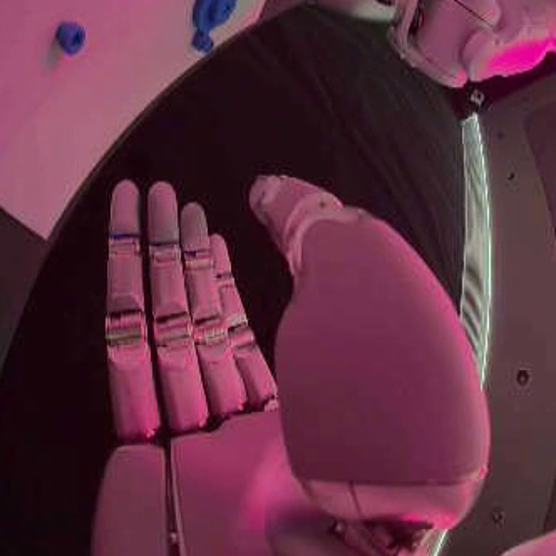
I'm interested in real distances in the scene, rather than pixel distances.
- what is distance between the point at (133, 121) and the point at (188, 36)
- 96 mm.
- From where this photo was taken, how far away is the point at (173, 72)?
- 205 mm.
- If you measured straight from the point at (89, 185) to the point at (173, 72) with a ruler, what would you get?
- 138 mm.
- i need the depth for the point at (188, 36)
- 178 mm.
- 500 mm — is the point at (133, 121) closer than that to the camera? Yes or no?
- Yes.
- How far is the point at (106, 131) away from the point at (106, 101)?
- 33 mm.
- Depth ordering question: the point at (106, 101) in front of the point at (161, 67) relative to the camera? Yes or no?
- Yes.
